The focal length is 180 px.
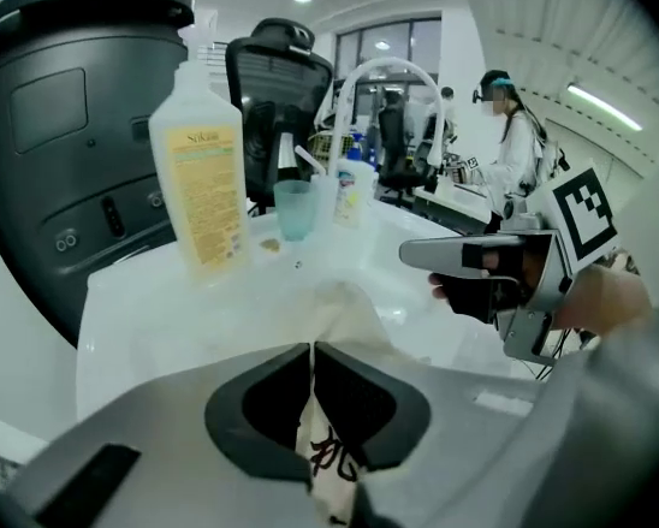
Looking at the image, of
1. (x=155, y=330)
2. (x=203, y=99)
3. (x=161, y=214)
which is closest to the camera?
(x=203, y=99)

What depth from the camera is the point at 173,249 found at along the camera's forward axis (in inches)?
9.32

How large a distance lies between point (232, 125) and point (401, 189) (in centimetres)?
174.7

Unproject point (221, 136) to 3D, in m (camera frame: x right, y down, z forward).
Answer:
(-0.108, -0.131, 0.142)

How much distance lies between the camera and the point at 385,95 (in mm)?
1169

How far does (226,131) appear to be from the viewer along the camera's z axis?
143mm

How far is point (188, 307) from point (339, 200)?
1.110 feet

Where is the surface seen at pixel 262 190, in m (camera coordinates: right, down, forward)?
(-0.310, -0.344, 0.773)

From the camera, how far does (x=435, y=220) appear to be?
0.88m

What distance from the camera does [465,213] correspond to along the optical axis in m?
0.76

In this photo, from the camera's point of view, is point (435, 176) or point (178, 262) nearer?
point (178, 262)

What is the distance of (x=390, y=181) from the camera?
1544 mm

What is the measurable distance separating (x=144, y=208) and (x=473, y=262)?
0.55 meters

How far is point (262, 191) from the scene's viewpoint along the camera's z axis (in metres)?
0.78

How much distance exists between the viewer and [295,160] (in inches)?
30.04

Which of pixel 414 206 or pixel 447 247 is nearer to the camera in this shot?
pixel 447 247

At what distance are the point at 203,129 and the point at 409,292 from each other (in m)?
0.51

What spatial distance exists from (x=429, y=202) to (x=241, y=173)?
95.4cm

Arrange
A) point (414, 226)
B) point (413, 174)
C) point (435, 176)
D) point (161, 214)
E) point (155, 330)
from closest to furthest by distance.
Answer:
point (155, 330)
point (161, 214)
point (414, 226)
point (435, 176)
point (413, 174)

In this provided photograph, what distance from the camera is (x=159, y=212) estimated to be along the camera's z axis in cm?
30.4

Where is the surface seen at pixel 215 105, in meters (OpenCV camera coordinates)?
(-0.110, -0.158, 0.122)

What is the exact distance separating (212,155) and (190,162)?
0.078ft

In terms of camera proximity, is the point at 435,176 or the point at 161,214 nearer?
the point at 161,214
